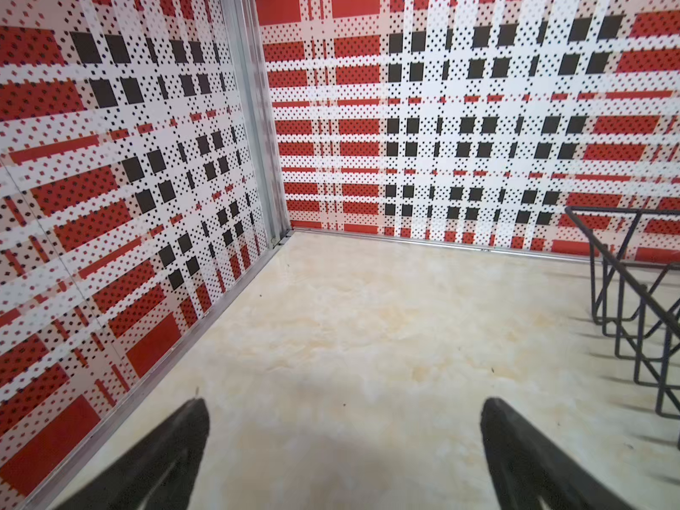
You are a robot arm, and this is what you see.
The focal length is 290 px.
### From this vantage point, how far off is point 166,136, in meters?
0.343 m.

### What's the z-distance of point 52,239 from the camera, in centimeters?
25.0 cm.

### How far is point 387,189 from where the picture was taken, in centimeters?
50.9 cm.

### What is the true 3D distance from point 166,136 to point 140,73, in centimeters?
6.2 cm.

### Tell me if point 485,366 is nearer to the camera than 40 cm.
Yes.

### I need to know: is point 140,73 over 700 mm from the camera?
No.

